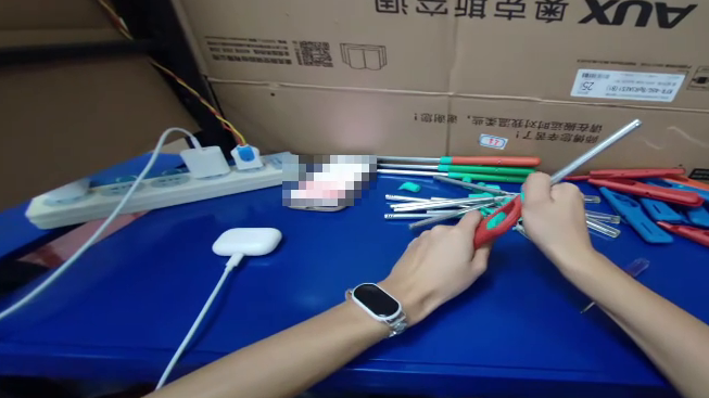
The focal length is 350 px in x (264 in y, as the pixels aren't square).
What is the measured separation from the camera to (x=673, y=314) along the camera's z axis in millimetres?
205

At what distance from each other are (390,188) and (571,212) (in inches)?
13.87

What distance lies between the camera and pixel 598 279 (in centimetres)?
23.6

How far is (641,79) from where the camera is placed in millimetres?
359

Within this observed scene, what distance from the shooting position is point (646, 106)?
15.06 inches

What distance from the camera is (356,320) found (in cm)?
27.7

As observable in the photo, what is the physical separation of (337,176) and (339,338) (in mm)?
330

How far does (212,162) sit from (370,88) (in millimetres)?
248

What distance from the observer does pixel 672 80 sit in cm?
34.6

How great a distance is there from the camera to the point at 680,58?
0.325m

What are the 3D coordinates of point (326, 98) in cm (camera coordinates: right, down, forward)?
(-3.5, -19.6, 53.9)

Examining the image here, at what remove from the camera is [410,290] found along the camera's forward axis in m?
0.294

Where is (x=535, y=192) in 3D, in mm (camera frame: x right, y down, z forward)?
(160, -7, 282)

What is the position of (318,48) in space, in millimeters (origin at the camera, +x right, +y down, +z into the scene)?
(-44, -265, 486)

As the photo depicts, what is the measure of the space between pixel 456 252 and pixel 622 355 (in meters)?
0.201

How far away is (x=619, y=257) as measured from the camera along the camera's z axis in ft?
1.188

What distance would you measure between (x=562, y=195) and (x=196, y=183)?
46.1 cm

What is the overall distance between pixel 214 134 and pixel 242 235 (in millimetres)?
303
